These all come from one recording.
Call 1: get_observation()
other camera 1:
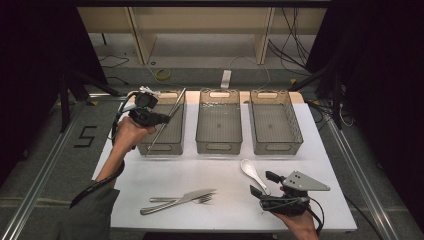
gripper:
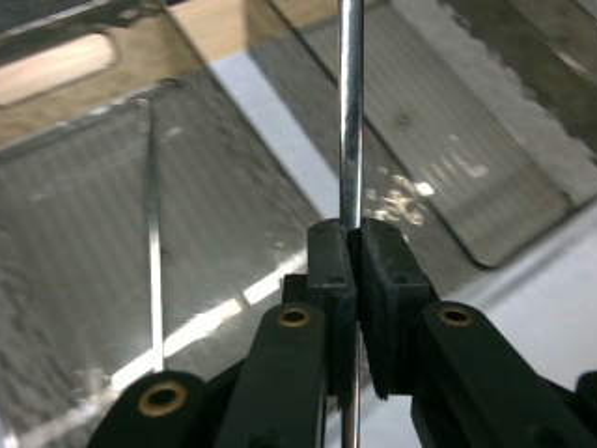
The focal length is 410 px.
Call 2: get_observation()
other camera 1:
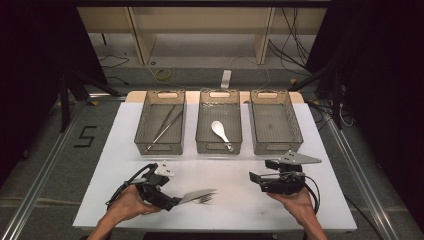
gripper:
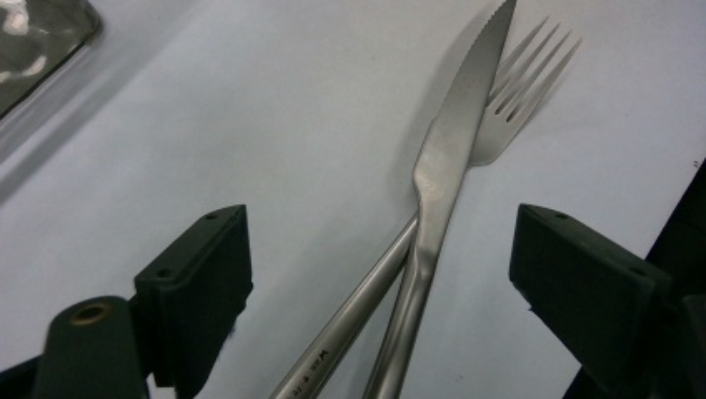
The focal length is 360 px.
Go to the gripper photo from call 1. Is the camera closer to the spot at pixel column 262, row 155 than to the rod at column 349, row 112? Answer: No
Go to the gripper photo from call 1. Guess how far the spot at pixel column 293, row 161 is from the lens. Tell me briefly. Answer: 300mm.
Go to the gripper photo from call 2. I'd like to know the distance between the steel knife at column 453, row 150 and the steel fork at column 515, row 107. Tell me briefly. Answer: I'd say 42mm.
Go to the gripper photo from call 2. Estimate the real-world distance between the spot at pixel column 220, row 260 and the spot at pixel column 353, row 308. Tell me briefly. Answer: roughly 73mm
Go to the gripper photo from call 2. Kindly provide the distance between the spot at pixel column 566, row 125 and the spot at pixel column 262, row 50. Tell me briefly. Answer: That's roughly 142mm.
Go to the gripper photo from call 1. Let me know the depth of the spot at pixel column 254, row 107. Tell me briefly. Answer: 317mm.
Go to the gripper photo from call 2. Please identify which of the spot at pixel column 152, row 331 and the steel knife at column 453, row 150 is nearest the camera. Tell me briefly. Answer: The spot at pixel column 152, row 331, by the look of it.
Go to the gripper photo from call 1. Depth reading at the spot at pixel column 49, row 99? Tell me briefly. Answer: I'd estimate 280mm.
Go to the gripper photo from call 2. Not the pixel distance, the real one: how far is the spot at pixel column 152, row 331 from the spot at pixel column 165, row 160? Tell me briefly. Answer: approx 105mm
